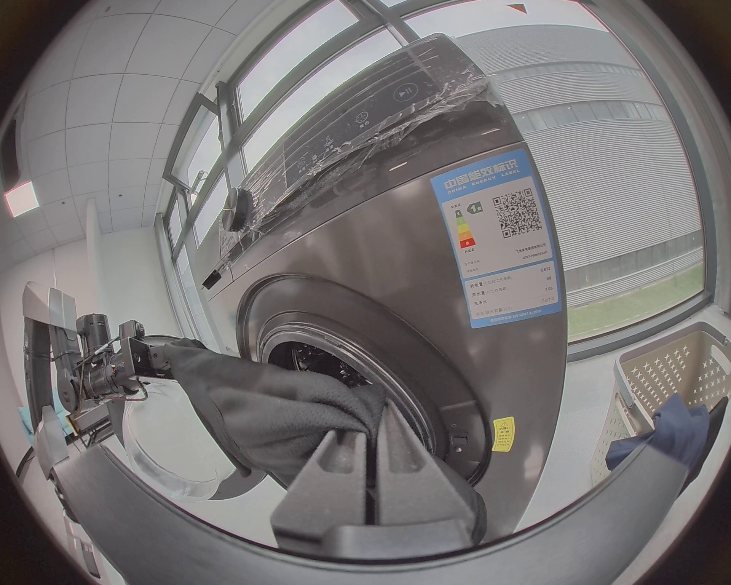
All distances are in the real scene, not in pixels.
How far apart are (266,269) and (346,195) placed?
0.457ft

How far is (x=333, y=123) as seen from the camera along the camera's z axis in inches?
5.23

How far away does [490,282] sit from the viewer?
118 millimetres

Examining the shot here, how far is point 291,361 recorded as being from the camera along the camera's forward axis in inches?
15.23

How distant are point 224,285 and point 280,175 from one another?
232 mm

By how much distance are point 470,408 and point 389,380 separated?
8.3cm

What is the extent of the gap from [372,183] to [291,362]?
37.5cm

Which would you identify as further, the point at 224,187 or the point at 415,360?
the point at 224,187

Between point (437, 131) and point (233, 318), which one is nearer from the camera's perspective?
point (437, 131)

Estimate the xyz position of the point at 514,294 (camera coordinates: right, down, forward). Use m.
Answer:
(0.098, 0.002, 0.112)

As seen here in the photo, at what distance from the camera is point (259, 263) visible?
228 millimetres

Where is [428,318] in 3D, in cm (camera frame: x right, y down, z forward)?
(4.8, 2.0, 14.8)

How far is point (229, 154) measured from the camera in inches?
47.00

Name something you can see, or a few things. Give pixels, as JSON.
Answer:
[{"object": "basket", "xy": [670, 373]}, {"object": "black garment", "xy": [267, 408]}, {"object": "dark blue cloth", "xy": [678, 431]}]

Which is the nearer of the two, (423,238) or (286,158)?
(423,238)

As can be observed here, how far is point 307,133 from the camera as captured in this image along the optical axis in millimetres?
150

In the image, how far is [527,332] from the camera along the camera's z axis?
0.113m

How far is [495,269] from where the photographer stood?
0.377ft
